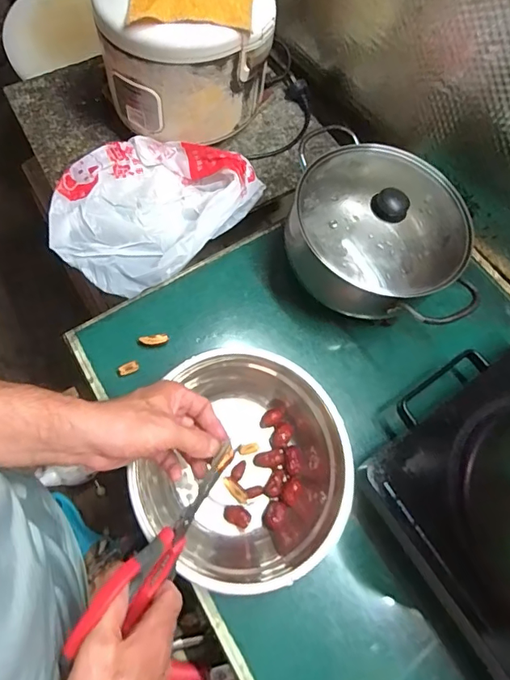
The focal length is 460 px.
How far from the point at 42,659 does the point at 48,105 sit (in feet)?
2.565

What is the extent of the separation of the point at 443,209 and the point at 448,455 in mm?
285

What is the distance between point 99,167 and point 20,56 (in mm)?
599

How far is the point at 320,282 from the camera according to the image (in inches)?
24.48

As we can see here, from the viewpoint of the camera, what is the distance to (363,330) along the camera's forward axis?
0.680 m

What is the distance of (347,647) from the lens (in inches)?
22.11

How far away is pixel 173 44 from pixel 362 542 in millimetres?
647

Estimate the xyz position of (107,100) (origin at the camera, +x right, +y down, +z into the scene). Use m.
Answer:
(-0.271, -0.441, 0.757)

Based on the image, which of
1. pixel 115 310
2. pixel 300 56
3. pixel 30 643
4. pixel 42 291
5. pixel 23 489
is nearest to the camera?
pixel 30 643

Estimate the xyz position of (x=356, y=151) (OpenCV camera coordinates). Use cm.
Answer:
(13.7, -26.3, 60.8)

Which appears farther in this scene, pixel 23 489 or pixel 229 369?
pixel 229 369

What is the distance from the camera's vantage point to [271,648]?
0.549 metres

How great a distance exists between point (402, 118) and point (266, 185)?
244 millimetres

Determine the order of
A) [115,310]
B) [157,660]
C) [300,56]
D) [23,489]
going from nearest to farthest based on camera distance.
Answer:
[157,660] → [23,489] → [115,310] → [300,56]

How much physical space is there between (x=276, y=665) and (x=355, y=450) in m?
0.231

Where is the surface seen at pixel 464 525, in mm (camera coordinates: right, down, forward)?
(203, 173, 526)

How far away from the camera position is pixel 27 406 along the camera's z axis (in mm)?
379

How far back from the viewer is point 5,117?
5.310 feet

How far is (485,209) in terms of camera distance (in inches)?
27.56

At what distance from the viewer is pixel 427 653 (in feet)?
1.879

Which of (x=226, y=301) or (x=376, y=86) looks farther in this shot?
(x=376, y=86)

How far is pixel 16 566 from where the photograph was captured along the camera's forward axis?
35.0 cm

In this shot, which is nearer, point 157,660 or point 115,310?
point 157,660
